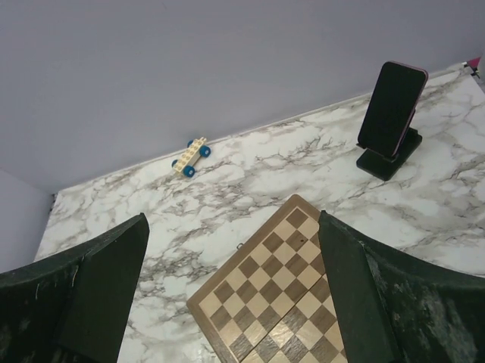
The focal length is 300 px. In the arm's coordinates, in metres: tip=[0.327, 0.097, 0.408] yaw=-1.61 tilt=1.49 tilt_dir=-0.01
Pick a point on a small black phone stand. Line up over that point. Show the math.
Small black phone stand: pixel (394, 159)
Where the gripper would land: (339, 334)
Gap right in the picture ~ 0.147 m
Gap up in the picture ~ 0.254 m
Picture right, in the arm's axes = (cos(yaw), sin(yaw)) = (cos(-1.61), sin(-1.61)) = (-0.039, -0.999)
Picture up, in the arm's axes = (-sin(yaw), cos(yaw)) = (0.999, -0.039)
Move = gap right * picture right + gap up * picture up = 0.147 * (-0.039, -0.999) + 0.254 * (0.999, -0.039) = (0.248, -0.157) m
Target = tip + move = (0.327, 0.097) + (0.248, -0.157) = (0.575, -0.060) m
Length of the move = sqrt(0.248**2 + (-0.157)**2) = 0.294 m
Lined up to begin with (within 0.02 m)? 0.294 >= 0.02, so no
